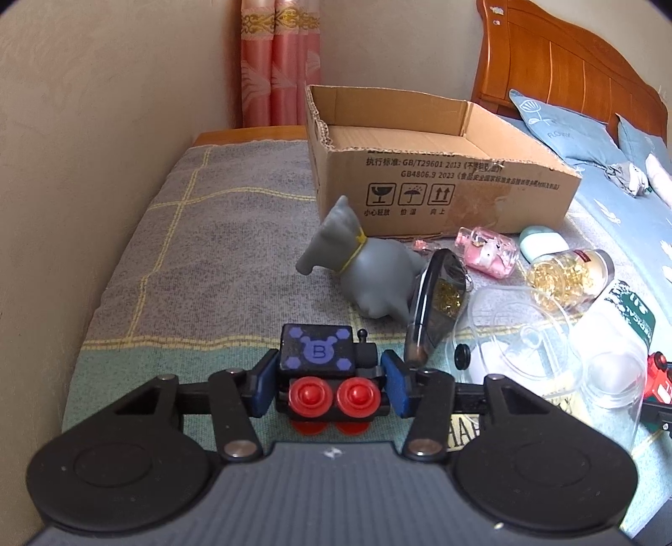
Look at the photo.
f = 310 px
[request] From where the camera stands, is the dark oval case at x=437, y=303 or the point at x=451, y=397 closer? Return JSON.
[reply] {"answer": "point at x=451, y=397"}
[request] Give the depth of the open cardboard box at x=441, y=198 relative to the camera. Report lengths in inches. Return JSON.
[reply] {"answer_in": 8.8}
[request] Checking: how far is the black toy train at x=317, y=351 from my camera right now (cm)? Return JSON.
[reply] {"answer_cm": 13.5}
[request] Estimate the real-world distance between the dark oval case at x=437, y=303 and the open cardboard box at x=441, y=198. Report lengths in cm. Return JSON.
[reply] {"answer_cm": 9.2}
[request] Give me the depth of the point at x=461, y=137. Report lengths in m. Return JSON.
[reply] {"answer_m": 0.428}
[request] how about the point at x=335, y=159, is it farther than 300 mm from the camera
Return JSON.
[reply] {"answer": false}
